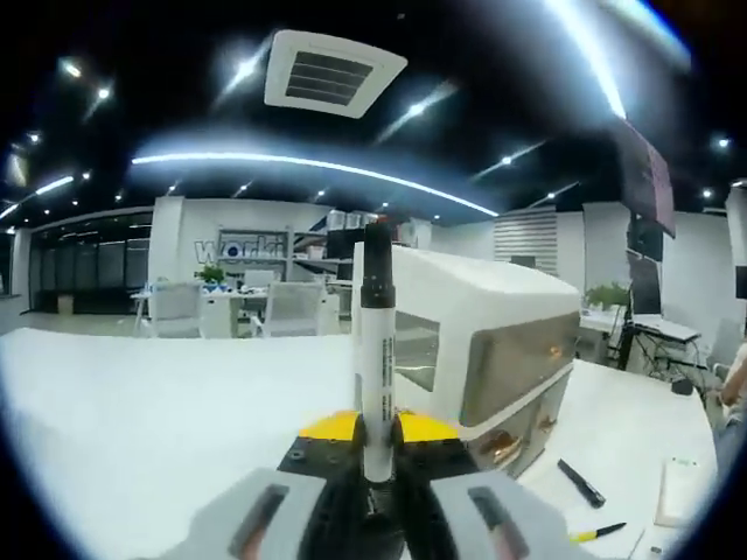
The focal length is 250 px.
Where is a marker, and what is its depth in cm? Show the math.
Pixel: (377, 288)
Endpoints: (361, 354), (392, 354)
Apparent span = 392 - 361 = 31 px
Physical span ≈ 1.2 cm
Depth = focal length × physical span / apparent span = 250 × 1.2 / 31 = 9.7 cm
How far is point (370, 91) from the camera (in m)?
1.458
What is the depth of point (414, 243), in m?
5.665
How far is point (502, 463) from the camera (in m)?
0.156
